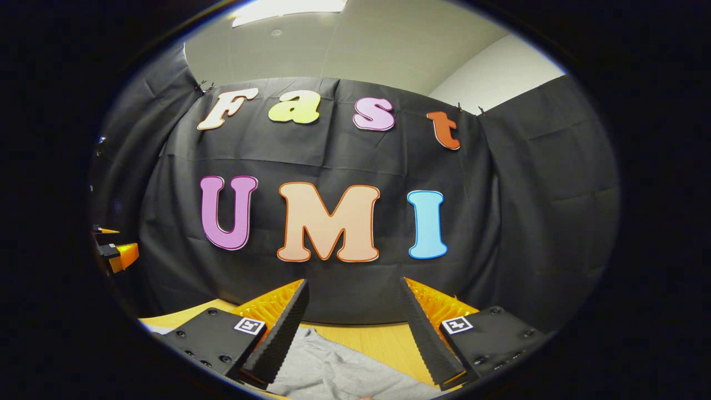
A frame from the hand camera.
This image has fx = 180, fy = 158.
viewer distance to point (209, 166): 56 cm
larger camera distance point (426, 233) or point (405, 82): point (405, 82)
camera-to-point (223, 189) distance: 56 cm
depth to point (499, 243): 72 cm
